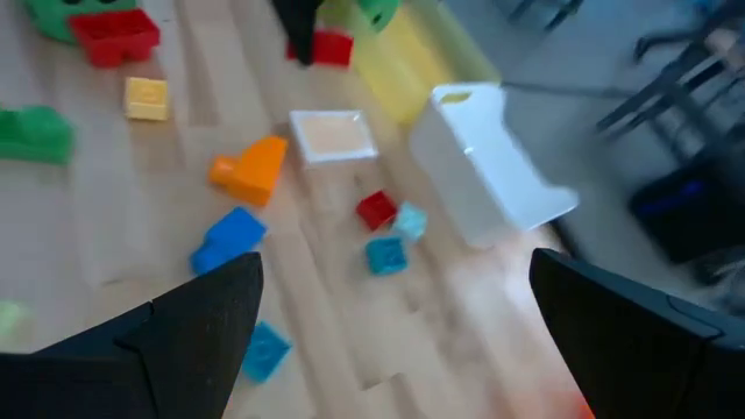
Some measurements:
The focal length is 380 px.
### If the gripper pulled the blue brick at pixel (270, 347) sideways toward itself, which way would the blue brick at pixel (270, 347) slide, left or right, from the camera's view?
Right.

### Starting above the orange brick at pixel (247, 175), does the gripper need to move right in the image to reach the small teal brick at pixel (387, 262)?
Yes.

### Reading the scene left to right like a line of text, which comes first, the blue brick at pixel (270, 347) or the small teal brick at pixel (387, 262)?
The blue brick.

